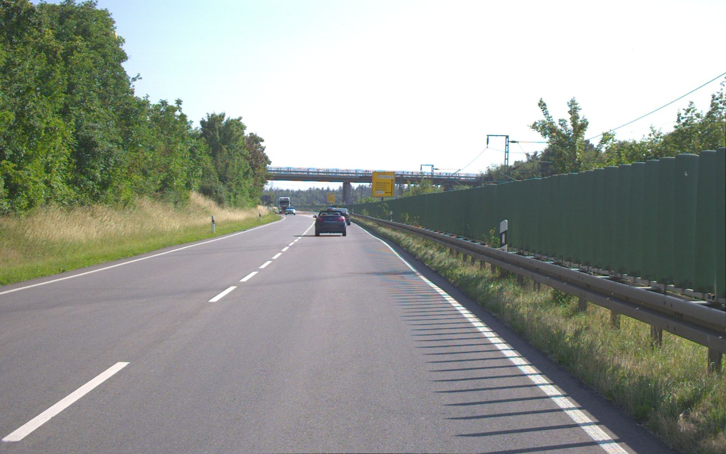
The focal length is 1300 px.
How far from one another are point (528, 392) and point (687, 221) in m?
2.31

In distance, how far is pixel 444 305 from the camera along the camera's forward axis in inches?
778

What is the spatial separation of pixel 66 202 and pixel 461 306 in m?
31.3

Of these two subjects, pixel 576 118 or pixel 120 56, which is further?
pixel 120 56

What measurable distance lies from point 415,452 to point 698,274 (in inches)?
178

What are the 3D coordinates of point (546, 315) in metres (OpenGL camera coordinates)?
(2.42, -1.21, -16.89)

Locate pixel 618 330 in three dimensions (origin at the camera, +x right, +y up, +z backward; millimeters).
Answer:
(2818, -1170, -14141)

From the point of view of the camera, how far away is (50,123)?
41.2 m

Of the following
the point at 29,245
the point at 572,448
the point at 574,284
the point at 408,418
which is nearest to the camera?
the point at 572,448

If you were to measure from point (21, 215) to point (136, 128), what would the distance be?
1959cm

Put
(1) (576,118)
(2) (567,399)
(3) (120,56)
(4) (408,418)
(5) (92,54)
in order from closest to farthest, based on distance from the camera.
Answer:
(4) (408,418), (2) (567,399), (1) (576,118), (5) (92,54), (3) (120,56)

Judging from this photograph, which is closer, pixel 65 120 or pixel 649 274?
pixel 649 274

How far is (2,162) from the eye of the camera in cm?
3707

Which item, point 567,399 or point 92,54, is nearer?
point 567,399

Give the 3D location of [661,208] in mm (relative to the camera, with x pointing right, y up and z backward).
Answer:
(2991, 136, -12900)

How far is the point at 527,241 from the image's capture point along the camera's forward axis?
75.1 ft

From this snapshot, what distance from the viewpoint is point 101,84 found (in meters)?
52.7

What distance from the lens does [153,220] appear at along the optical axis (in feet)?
198

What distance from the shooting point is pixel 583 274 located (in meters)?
15.1

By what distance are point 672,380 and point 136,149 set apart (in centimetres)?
4592

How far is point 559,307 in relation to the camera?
1784cm

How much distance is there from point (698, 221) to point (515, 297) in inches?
339

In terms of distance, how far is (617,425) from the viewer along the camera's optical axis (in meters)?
9.13
